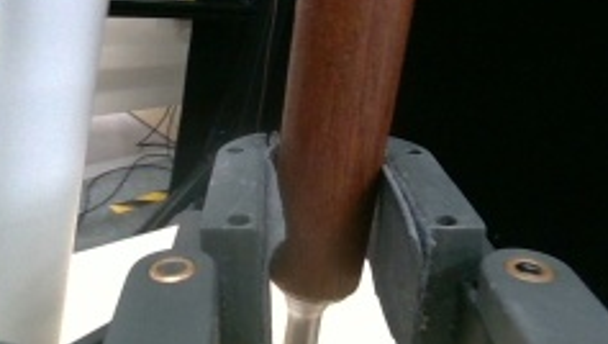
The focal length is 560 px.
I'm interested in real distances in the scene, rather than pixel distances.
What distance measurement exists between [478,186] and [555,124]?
212mm

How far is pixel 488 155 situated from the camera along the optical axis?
1.239m

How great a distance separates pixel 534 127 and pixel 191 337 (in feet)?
3.985

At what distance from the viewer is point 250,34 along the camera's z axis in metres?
1.469

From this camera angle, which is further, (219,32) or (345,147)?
(219,32)

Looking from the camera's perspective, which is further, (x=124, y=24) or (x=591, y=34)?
(x=124, y=24)

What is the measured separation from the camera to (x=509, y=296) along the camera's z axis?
70 mm

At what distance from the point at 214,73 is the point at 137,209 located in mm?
587

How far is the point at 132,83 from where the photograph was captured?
1.767m

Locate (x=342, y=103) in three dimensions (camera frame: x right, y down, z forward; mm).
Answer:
(6, -11, 88)

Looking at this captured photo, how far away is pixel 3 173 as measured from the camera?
4.05 inches

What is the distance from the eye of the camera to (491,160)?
4.063 feet

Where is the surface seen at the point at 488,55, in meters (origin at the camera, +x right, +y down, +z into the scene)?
(0.385, -0.246, 1.186)

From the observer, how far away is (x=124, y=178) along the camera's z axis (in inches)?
75.32

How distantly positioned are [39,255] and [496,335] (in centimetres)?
8.9

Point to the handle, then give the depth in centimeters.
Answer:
(352, 70), 8.6 centimeters

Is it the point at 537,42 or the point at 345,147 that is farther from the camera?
the point at 537,42

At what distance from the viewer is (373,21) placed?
84mm
